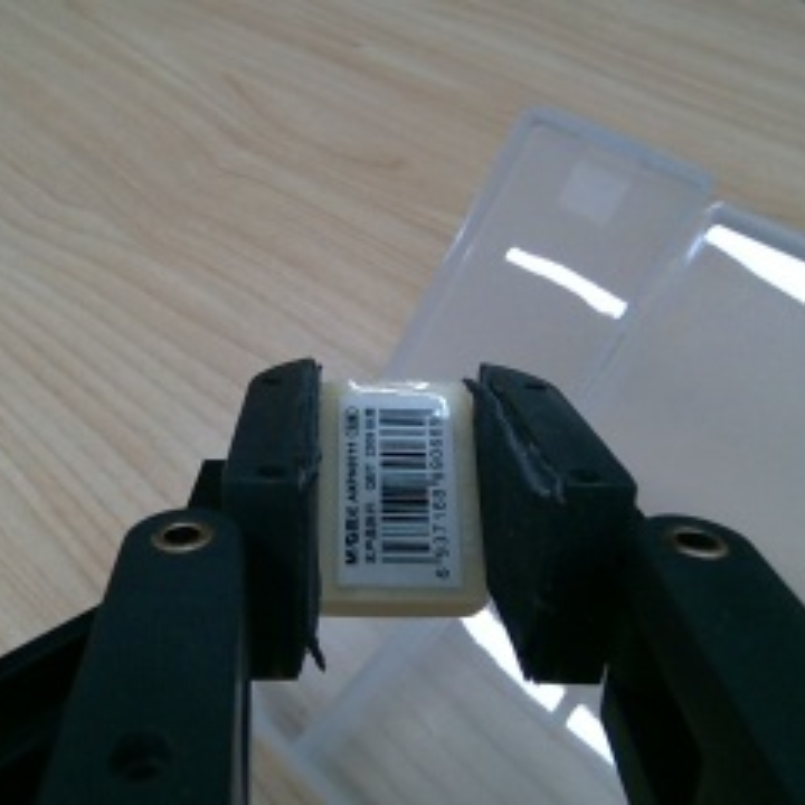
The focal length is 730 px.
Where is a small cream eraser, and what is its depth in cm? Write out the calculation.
Position in the image: (400, 514)
Endpoints: (402, 384), (402, 615)
Size in pixels = 615 - 384 = 231 px
True size ≈ 3.2 cm
Depth = focal length * true size / size in pixels = 730 * 3.2 / 231 = 10.1 cm
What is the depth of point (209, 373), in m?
0.205
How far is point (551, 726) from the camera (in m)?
0.145
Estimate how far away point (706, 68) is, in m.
0.310
